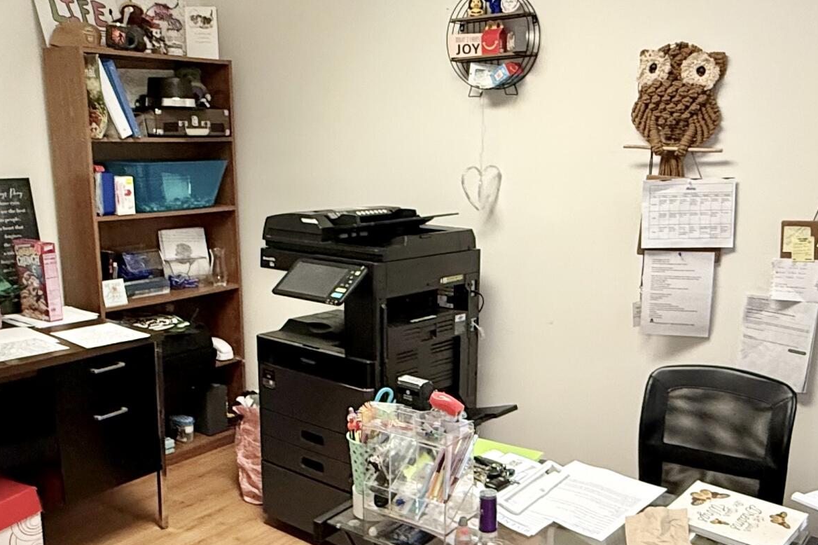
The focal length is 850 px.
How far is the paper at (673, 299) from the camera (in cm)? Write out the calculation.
Edges: (677, 250), (677, 336)
True span ≈ 27.8 cm
Span in the image = 336 - 250 = 86 px
Distance from the camera = focal length · true span / span in the image = 850 · 27.8 / 86 = 274.8 cm
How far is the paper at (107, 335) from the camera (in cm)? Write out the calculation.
Edges: (54, 335), (148, 336)
True span ≈ 32.2 cm
Span in the image = √((148 - 54)² + (336 - 335)²) = 94 px
Distance from the camera = focal length · true span / span in the image = 850 · 32.2 / 94 = 291.2 cm
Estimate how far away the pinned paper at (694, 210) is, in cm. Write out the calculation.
Edges: (641, 214), (735, 214)
True span ≈ 29.8 cm
Span in the image = 735 - 641 = 94 px
Distance from the camera = focal length · true span / span in the image = 850 · 29.8 / 94 = 269.5 cm
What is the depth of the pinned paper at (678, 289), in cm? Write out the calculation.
Edges: (678, 250), (678, 336)
True span ≈ 27.7 cm
Span in the image = 336 - 250 = 86 px
Distance from the camera = focal length · true span / span in the image = 850 · 27.7 / 86 = 273.8 cm
